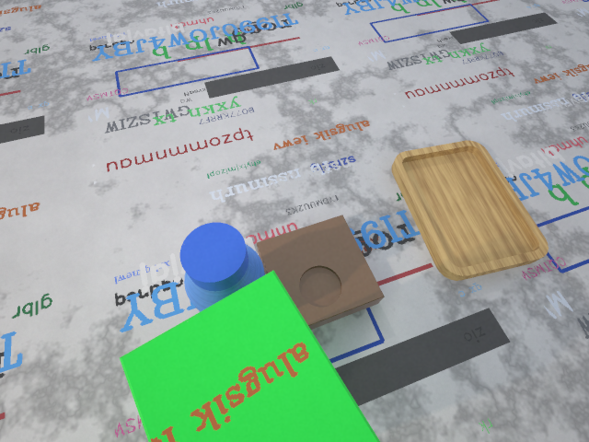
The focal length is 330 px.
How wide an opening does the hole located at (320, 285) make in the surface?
~3.1 cm

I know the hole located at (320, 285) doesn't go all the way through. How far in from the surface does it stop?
~0.4 cm

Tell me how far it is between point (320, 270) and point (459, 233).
~12.7 cm

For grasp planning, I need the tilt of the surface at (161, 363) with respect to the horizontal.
~0 deg

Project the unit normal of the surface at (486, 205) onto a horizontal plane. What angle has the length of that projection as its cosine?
~90 deg

